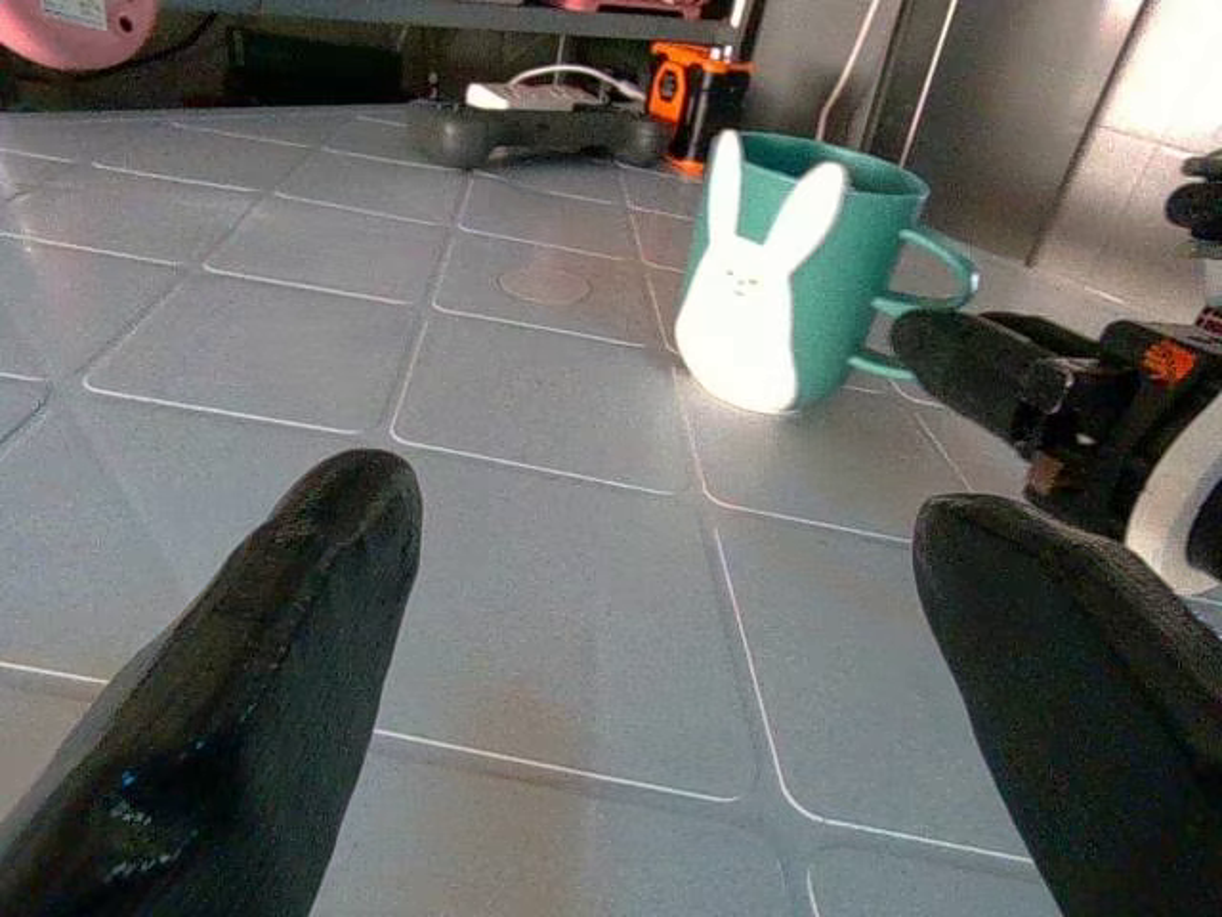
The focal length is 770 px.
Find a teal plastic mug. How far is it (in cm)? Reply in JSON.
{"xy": [799, 239], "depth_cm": 26.9}
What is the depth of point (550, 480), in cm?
25.4
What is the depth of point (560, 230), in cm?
46.1
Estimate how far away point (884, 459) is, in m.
0.303
